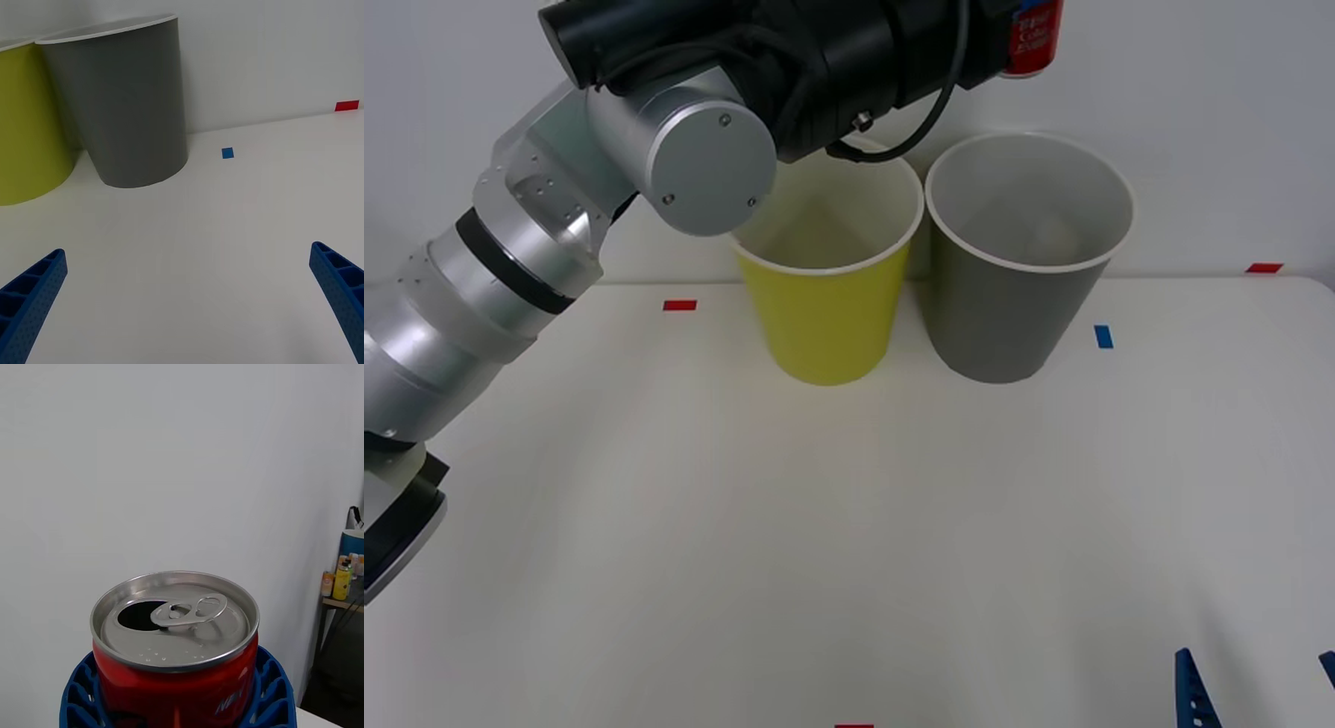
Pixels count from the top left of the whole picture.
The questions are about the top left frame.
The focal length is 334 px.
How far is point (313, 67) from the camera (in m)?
0.59
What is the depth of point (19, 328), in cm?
11.6
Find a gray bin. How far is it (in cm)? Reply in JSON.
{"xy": [123, 108], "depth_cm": 46.3}
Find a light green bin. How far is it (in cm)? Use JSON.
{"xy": [22, 125], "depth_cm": 51.7}
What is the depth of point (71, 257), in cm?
41.6
